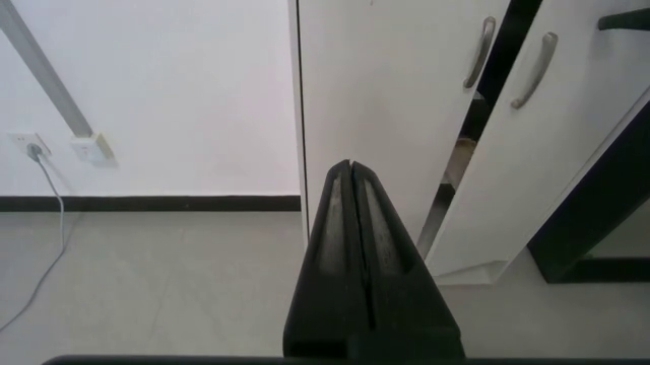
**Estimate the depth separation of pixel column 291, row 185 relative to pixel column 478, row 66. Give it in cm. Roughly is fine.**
57

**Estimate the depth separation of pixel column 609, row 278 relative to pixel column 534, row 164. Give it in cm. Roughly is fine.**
36

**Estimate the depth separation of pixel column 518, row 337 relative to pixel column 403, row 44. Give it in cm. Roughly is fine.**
43

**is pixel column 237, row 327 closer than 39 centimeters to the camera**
nope

